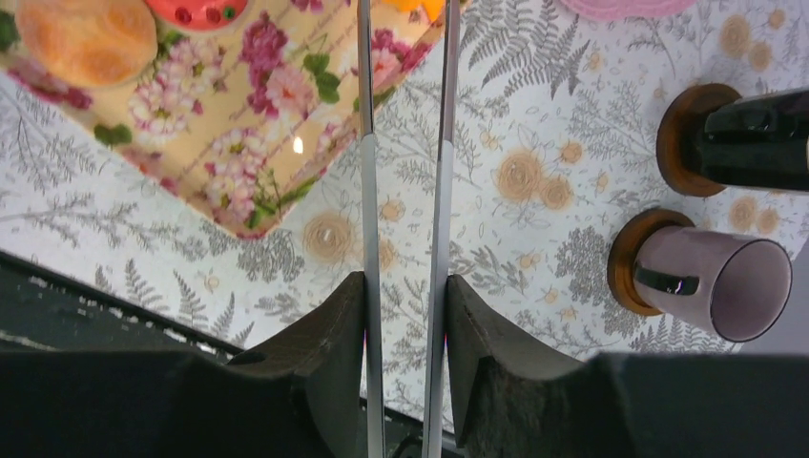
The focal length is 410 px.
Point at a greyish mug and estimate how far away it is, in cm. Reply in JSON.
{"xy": [712, 276], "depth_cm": 32.0}
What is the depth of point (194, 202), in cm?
27.9
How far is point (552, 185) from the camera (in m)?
0.371
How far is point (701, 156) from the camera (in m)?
0.366
